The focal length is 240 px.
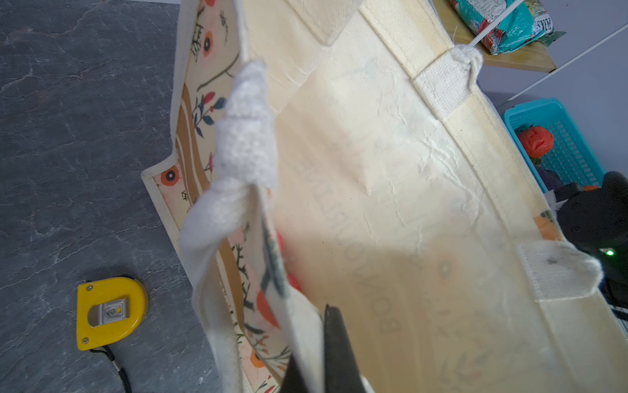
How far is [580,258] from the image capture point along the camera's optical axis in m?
0.165

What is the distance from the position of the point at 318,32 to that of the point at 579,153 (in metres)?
0.724

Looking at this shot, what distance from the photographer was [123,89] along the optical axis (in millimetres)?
328

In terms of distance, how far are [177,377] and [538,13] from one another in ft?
2.476

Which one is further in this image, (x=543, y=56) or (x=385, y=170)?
(x=543, y=56)

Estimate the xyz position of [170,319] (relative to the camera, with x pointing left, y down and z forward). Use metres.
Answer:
(0.161, 0.128, 0.275)

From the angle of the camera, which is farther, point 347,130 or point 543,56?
point 543,56

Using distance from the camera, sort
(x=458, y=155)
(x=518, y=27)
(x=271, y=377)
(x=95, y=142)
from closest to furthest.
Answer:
(x=271, y=377), (x=458, y=155), (x=95, y=142), (x=518, y=27)

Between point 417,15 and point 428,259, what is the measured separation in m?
0.205

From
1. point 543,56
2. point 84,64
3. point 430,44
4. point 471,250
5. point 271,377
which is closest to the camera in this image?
point 271,377

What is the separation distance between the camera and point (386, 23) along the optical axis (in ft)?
0.530

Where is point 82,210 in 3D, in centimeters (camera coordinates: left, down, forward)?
(26.3, 1.4, 27.6)

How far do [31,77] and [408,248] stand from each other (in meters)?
0.491

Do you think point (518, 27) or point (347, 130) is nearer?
point (347, 130)

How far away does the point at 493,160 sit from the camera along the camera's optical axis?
197mm

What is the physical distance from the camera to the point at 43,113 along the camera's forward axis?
0.949 feet

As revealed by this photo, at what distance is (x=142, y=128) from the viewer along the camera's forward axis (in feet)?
1.056

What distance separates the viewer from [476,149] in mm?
196

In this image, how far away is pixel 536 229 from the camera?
193 millimetres

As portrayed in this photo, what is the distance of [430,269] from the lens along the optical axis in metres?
0.251

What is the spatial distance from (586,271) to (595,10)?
0.679 metres

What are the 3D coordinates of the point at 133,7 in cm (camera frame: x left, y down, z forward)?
(28.2, -27.5, 36.7)

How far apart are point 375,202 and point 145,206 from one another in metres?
0.276
